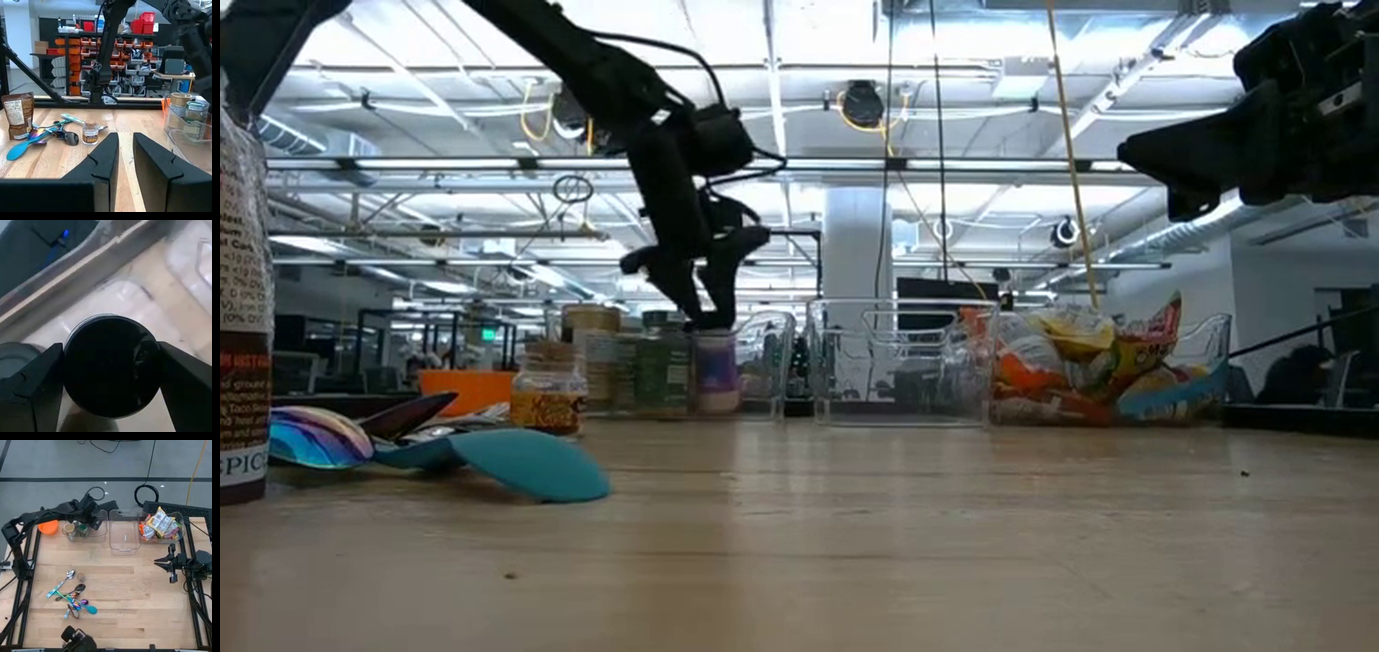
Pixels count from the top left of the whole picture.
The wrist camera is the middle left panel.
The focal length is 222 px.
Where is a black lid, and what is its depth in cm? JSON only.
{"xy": [111, 365], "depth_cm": 9.3}
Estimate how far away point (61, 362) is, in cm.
9.1
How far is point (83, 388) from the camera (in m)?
0.093
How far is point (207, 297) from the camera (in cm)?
21.9
